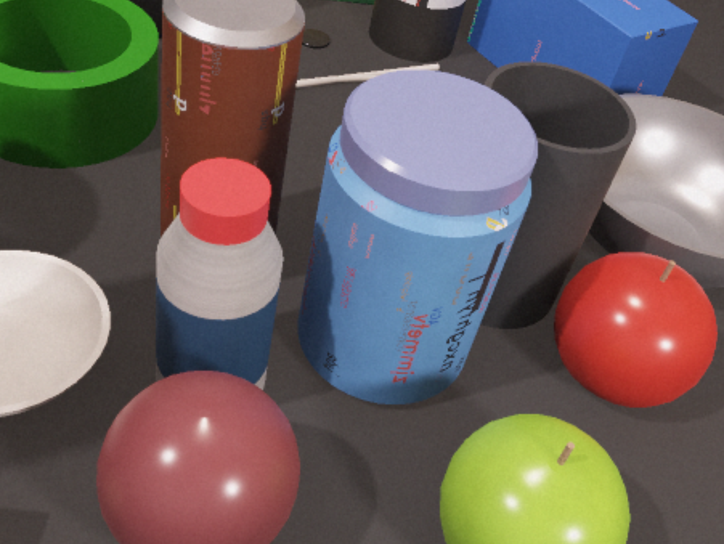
For this image, determine the depth of the box located at (577, 16). Tell me briefly.
Depth: 501 mm.

How far does the ball located at (198, 474) lie from the point of view of this shot? Answer in a sentence.
The depth is 255 mm.

Depth estimate for the surface at (477, 268), please. Answer in a sentence.
It's roughly 303 mm from the lens.

Which is farther away in this picture, the can located at (227, 79) or the surface at (594, 228)? Answer in a sentence.
I think the surface at (594, 228).

The surface at (196, 283) or the surface at (509, 278): which one is farther away from the camera? Answer in a sentence.
The surface at (509, 278) is further.

